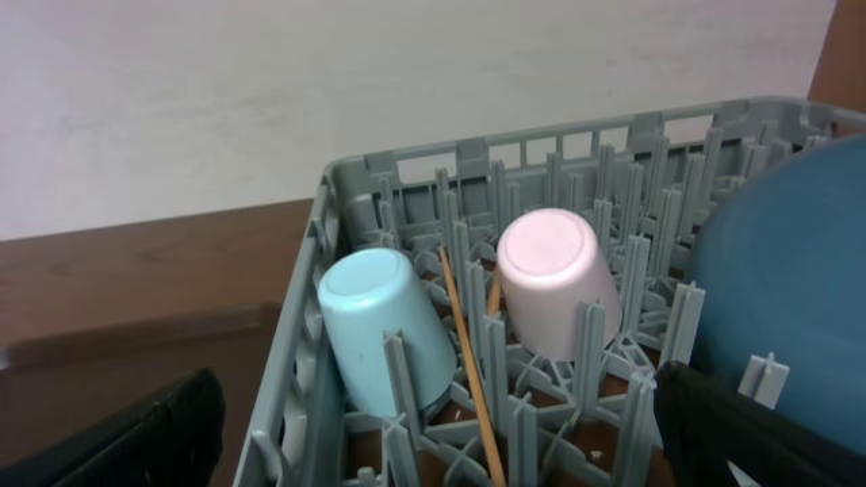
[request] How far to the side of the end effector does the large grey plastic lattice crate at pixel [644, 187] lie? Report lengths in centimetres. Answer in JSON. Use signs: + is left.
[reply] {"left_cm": -22.3}
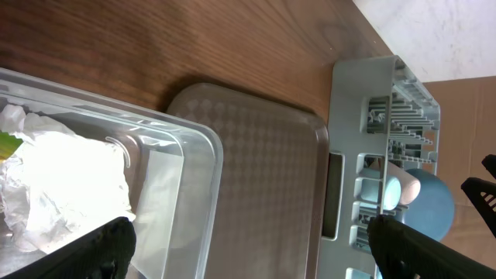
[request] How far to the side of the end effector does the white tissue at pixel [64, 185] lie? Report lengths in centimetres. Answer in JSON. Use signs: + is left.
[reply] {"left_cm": 11.6}
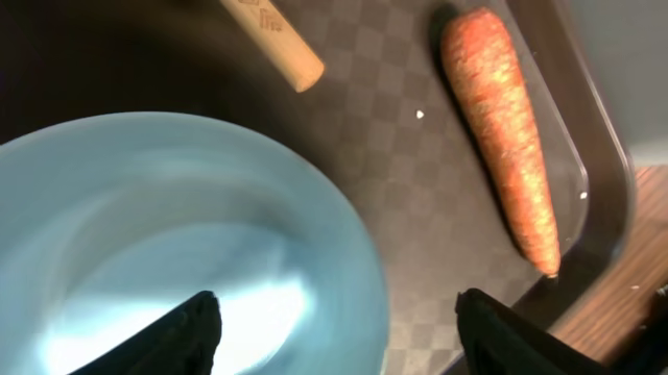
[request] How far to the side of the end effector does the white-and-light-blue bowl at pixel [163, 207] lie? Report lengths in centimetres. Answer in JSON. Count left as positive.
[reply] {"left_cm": 5.7}
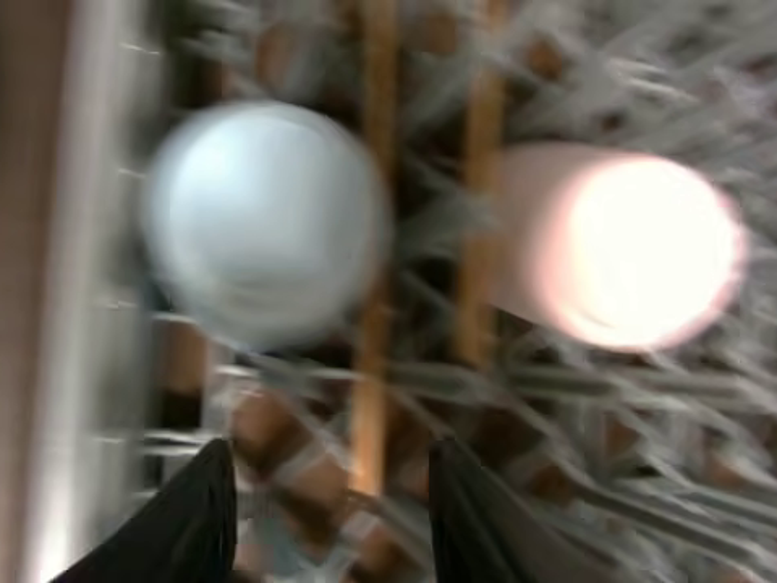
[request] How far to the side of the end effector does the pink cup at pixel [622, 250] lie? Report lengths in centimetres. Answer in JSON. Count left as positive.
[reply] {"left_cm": -8.5}
